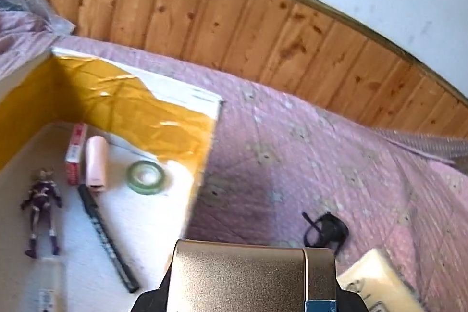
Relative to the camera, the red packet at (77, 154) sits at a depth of 11 inches.
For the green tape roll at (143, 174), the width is 2 inches.
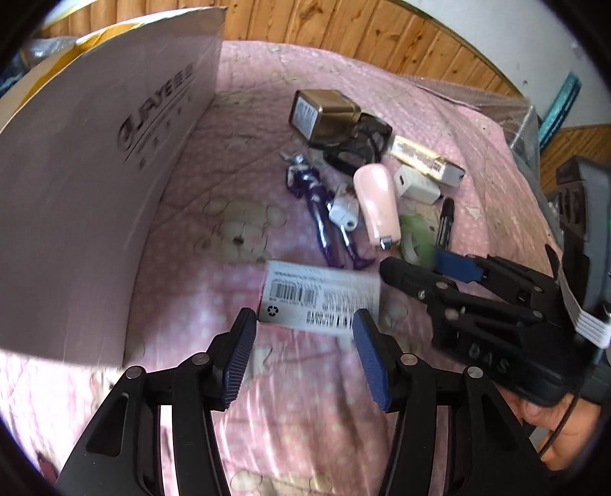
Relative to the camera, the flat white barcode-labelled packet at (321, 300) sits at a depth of 5 inches.
